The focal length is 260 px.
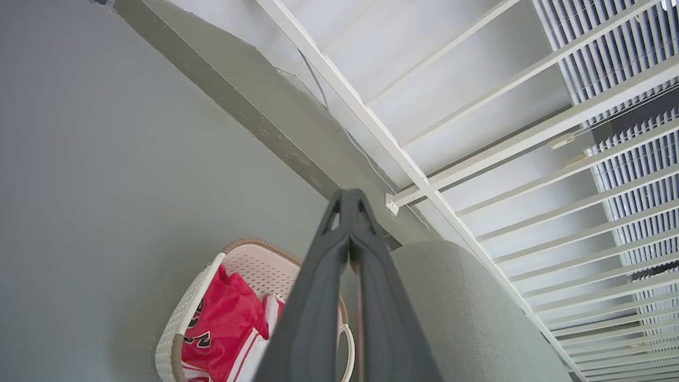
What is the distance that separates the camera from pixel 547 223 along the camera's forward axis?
3.470 feet

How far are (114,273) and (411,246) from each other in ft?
2.138

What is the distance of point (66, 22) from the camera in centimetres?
48.0

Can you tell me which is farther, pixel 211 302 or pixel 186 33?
pixel 186 33

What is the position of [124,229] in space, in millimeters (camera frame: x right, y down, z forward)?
(-351, 77, 417)

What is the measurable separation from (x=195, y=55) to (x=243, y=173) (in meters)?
0.305

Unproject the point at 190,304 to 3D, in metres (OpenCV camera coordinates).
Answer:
(-0.185, 0.152, 0.322)

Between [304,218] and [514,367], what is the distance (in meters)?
0.576

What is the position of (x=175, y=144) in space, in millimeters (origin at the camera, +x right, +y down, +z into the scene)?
(-349, -83, 552)

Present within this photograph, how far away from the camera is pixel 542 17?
0.637m

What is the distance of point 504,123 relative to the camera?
3.279ft

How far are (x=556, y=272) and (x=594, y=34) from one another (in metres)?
1.073

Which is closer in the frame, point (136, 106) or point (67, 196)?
point (67, 196)

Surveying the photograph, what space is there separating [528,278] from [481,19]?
1222mm

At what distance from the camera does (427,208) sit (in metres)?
1.265

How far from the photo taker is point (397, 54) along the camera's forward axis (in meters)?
0.912

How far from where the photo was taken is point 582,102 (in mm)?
728

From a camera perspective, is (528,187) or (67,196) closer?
(67,196)

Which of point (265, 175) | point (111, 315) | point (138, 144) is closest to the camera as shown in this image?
point (111, 315)

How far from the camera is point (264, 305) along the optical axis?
511 millimetres

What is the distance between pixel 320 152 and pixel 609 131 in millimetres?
925

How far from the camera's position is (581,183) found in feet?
3.077

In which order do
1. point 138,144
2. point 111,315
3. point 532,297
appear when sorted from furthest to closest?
point 532,297
point 138,144
point 111,315
